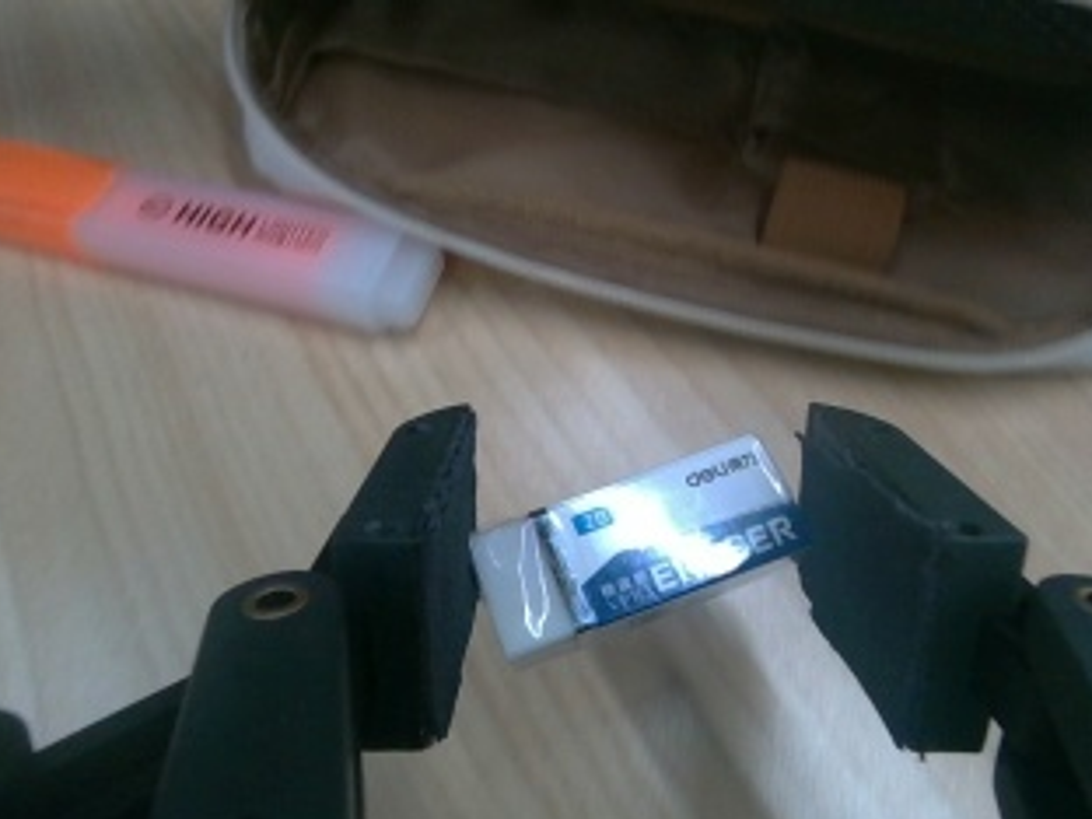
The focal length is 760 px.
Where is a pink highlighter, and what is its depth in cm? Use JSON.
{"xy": [271, 253], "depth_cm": 16.4}
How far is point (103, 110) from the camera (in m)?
0.21
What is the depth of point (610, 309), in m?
0.17
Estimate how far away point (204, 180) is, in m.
0.19
